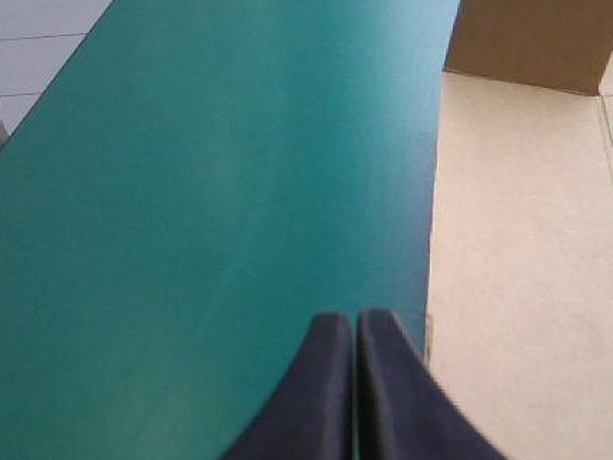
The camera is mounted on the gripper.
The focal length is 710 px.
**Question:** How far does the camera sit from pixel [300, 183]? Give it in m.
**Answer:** 0.441 metres

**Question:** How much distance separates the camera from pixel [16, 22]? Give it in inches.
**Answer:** 57.9 inches

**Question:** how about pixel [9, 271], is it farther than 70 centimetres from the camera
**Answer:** No

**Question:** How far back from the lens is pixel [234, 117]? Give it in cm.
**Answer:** 50.7 centimetres

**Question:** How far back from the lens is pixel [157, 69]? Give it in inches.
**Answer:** 22.6 inches

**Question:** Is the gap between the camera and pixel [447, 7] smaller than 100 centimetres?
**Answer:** Yes

